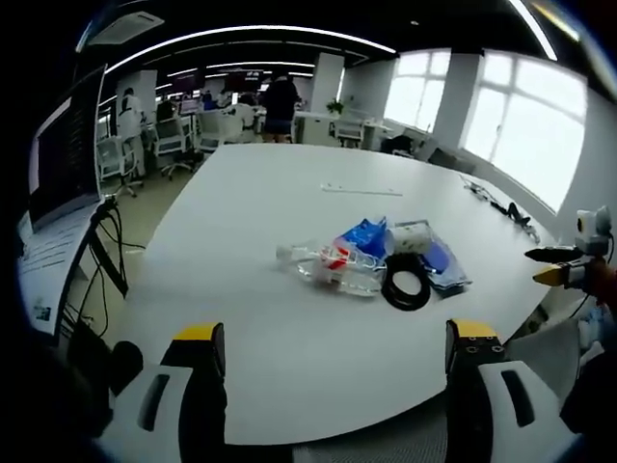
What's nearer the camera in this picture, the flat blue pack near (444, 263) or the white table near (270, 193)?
The flat blue pack

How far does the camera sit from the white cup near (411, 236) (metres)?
0.369 m

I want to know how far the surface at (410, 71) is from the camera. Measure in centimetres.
287.6 cm

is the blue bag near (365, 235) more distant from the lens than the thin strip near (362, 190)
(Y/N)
N

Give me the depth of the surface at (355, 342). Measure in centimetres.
25.4 cm

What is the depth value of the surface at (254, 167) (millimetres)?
692 mm

